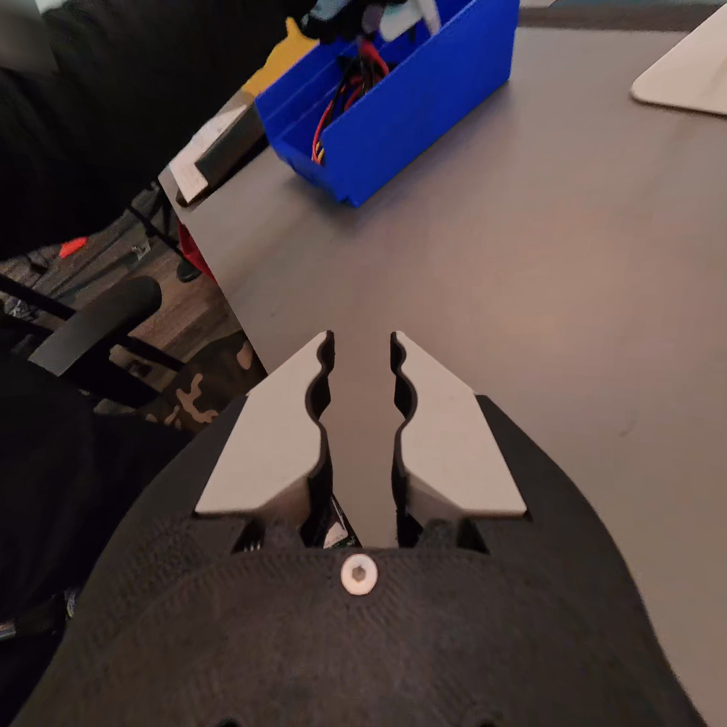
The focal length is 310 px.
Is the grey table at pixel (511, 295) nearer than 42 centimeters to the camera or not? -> yes
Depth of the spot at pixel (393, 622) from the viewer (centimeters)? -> ~4.4 centimeters
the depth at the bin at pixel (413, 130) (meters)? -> ~0.371 meters
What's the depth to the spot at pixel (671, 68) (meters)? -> ~0.305 meters
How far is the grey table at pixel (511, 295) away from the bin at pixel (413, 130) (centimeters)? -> ~25.5 centimeters
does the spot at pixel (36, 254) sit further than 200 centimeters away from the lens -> yes
